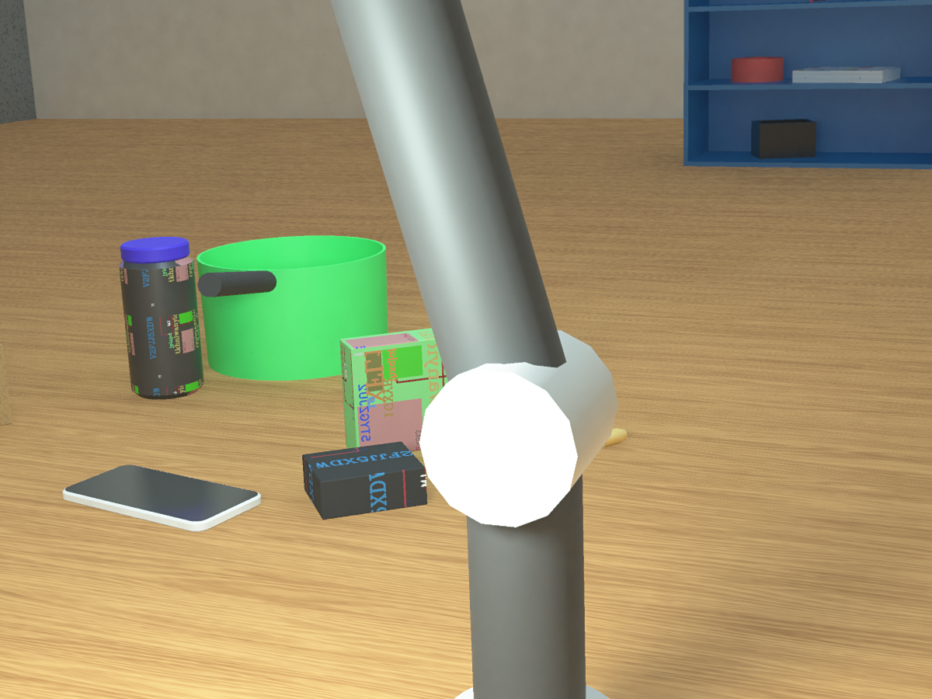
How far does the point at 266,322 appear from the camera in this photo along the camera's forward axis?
4.537ft

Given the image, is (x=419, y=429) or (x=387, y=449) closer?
(x=387, y=449)

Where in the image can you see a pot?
(290, 304)

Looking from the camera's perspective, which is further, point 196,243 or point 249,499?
point 196,243

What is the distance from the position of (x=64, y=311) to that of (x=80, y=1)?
3.29m

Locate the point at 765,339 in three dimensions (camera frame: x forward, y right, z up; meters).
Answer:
(1.492, 0.325, 0.011)

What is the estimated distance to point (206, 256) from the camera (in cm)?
148.4

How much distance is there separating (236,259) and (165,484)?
0.49 m

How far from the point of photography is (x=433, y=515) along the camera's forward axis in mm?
1020

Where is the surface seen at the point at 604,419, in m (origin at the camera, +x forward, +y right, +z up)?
(0.623, 0.063, -0.032)

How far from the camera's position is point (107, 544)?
0.99m

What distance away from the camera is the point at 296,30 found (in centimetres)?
444.8

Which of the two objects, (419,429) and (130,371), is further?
(130,371)

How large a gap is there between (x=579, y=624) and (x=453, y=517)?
38.4 centimetres

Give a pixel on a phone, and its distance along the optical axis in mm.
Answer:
[162,497], 1054 mm

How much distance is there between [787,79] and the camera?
2.98 metres

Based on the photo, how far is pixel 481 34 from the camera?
4214 millimetres

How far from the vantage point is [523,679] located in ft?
2.06

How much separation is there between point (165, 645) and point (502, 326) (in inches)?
14.22
